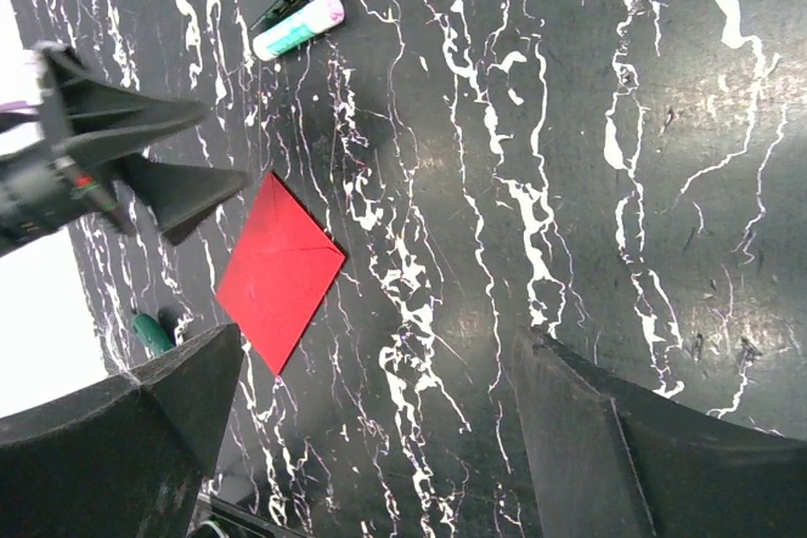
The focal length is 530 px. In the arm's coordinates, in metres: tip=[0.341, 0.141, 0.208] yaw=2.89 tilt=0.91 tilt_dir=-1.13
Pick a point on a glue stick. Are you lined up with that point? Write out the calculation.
Glue stick: at (322, 13)
Going straight down, the gripper lands at: (601, 245)
Error right in the picture ~ -0.191 m
Error up in the picture ~ 0.146 m
Picture right, in the arm's axes = (cos(yaw), sin(yaw)) = (cos(2.89), sin(2.89)) = (-0.969, 0.249)
Picture up, in the arm's axes = (-sin(yaw), cos(yaw)) = (-0.249, -0.969)
Move = error right * picture right + error up * picture up = -0.191 * (-0.969, 0.249) + 0.146 * (-0.249, -0.969) = (0.149, -0.189) m
Target = tip + move = (0.341, 0.141) + (0.149, -0.189) = (0.490, -0.048) m
Distance to move = sqrt(0.149**2 + (-0.189)**2) = 0.241 m
Lined up (within 0.02 m)? 0.241 >= 0.02, so no
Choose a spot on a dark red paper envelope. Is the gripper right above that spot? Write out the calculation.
Dark red paper envelope: at (287, 259)
Going straight down, the gripper lands at: (601, 245)
Error right in the picture ~ -0.264 m
Error up in the picture ~ -0.038 m
Picture right, in the arm's axes = (cos(yaw), sin(yaw)) = (cos(2.89), sin(2.89)) = (-0.969, 0.249)
Picture up, in the arm's axes = (-sin(yaw), cos(yaw)) = (-0.249, -0.969)
Move = error right * picture right + error up * picture up = -0.264 * (-0.969, 0.249) + (-0.038) * (-0.249, -0.969) = (0.265, -0.029) m
Target = tip + move = (0.341, 0.141) + (0.265, -0.029) = (0.606, 0.112) m
Distance to move = sqrt(0.265**2 + (-0.029)**2) = 0.267 m
Lined up (within 0.02 m)? 0.267 >= 0.02, so no
